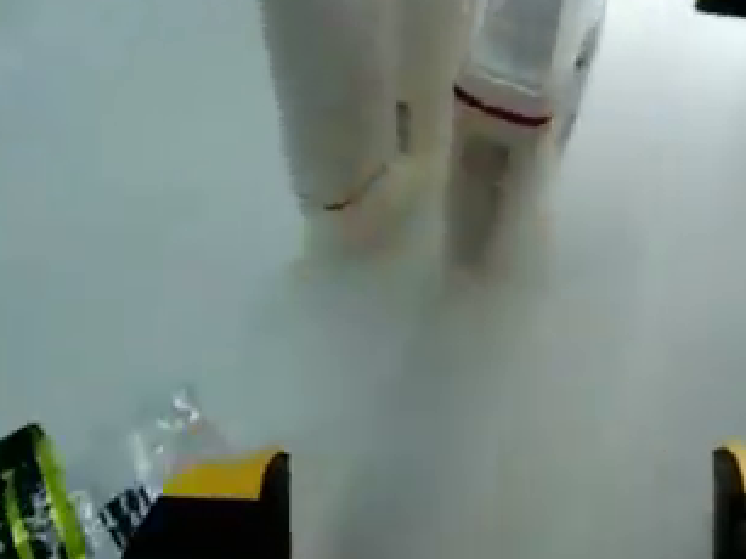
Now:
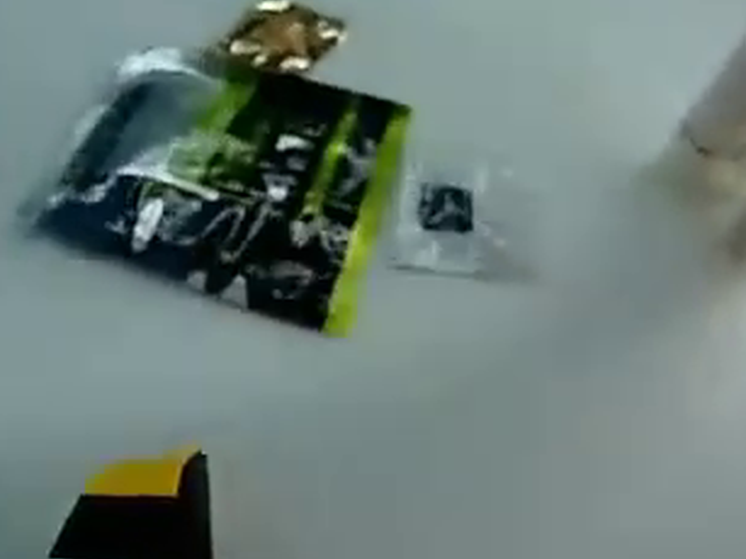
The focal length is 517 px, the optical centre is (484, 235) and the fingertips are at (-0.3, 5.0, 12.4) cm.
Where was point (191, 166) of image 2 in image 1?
out of view
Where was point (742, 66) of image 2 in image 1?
[295, 80]
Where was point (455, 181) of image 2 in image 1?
[121, 484]
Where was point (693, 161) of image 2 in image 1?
[341, 220]
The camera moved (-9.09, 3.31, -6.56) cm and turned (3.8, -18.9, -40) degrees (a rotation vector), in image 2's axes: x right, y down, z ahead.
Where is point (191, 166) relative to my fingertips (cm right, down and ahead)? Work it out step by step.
In image 1: out of view, so can't triangulate
Depth ≈ 19.2 cm
Right of the camera ≈ -12.4 cm
Down from the camera ≈ -2.9 cm
From the fingertips = (right, down, depth) - fingertips = (-12.4, -2.9, 19.2) - (-0.3, 5.0, 12.4) = (-12.1, -7.9, 6.8) cm
Between the fingers? no
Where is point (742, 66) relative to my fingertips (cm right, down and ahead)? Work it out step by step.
In image 1: (295, 80)
Lens distortion: too large to triangulate
Depth ≈ 20.2 cm
Right of the camera ≈ 11.6 cm
Down from the camera ≈ -7.6 cm
From the fingertips = (right, down, depth) - fingertips = (11.6, -7.6, 20.2) - (-0.3, 5.0, 12.4) = (11.9, -12.6, 7.8) cm
Between the fingers? no
